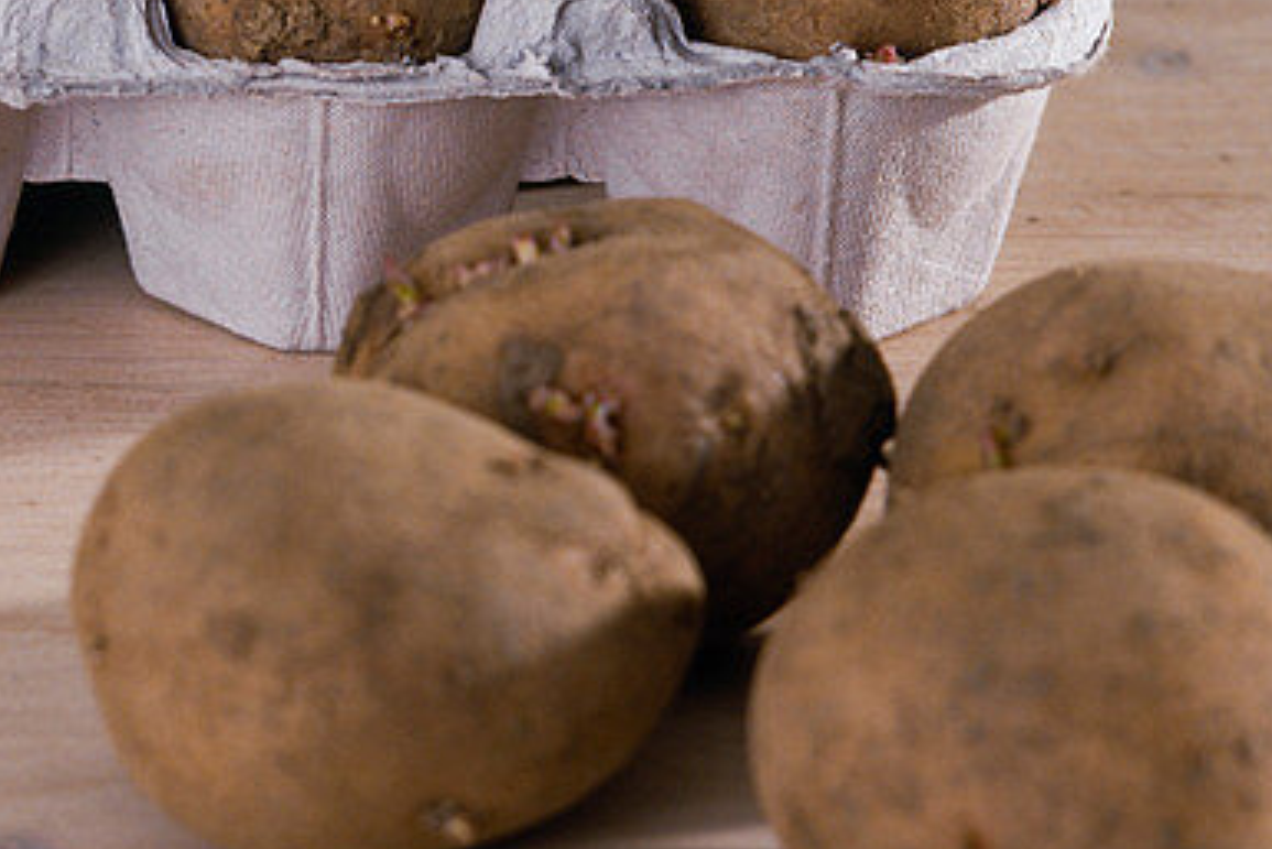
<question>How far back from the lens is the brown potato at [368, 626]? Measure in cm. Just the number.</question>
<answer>52.5</answer>
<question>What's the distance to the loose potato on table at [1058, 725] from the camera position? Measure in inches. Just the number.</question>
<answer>20.2</answer>
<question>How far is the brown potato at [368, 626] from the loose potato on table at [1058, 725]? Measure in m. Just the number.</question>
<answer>0.058</answer>
